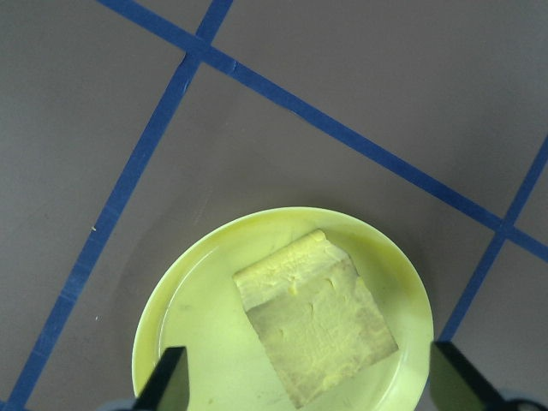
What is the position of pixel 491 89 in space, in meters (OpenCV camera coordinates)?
(0.141, -0.077, 0.262)

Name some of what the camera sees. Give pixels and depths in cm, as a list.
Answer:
- rough foam cube (317, 330): 19.4 cm

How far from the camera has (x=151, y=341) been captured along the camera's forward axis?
0.230m

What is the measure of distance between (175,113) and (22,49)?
84mm

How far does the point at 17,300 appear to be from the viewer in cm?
22.3

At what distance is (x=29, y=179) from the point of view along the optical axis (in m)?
0.216

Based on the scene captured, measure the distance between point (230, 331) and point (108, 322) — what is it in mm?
73

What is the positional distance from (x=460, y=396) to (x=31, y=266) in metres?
0.220

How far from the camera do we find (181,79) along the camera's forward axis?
22.4cm

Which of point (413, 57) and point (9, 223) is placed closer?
point (9, 223)

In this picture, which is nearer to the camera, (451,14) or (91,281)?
(91,281)

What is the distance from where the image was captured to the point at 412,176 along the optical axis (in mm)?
259

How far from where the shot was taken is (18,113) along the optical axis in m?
0.211

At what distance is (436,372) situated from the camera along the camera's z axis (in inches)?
5.46

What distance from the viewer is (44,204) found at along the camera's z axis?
219 mm

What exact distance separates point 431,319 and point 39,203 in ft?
0.804

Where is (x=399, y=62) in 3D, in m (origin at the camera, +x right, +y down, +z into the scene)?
(0.076, -0.089, 0.247)

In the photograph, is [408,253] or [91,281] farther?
[408,253]
